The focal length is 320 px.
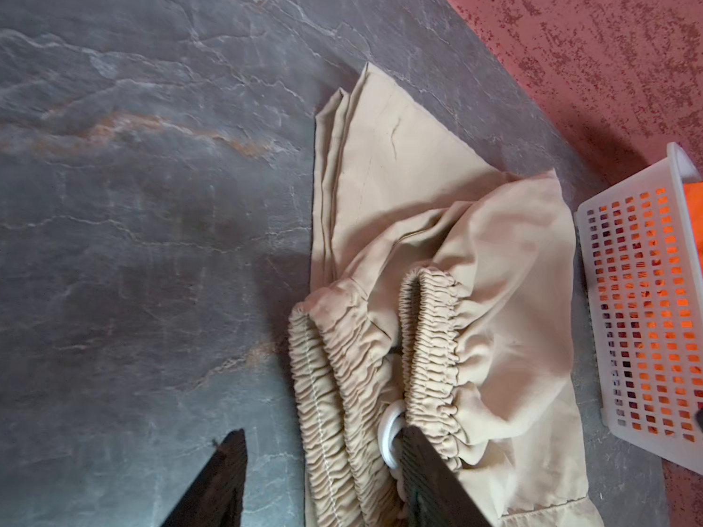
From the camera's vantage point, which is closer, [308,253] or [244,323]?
[244,323]

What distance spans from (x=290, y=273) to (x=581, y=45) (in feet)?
1.47

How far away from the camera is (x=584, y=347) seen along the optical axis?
422 millimetres

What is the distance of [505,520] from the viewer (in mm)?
219

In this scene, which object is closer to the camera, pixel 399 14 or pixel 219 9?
pixel 219 9

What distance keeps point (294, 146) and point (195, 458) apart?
155 millimetres

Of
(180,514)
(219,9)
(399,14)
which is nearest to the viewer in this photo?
(180,514)

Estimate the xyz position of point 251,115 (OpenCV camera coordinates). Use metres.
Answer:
(-0.055, -0.075, 0.170)

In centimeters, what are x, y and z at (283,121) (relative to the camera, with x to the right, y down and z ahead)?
(-4.0, -7.7, 18.3)

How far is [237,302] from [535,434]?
243mm

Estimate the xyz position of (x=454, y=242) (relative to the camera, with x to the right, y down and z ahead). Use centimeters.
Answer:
(6.3, -1.2, 20.4)

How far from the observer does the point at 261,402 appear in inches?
5.89

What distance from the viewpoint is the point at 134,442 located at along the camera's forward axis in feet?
0.38

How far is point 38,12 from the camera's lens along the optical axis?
115 millimetres

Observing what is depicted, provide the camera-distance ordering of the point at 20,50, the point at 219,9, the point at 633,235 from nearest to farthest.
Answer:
the point at 20,50 < the point at 219,9 < the point at 633,235

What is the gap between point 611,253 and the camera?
0.42 metres

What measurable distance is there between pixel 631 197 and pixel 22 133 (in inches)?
21.37

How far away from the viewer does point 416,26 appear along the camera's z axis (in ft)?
0.95

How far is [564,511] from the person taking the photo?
0.24 m

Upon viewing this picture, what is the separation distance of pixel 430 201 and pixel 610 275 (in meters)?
0.32

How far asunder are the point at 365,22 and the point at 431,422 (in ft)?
0.85

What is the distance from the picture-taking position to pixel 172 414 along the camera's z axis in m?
0.12

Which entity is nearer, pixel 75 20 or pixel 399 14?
pixel 75 20
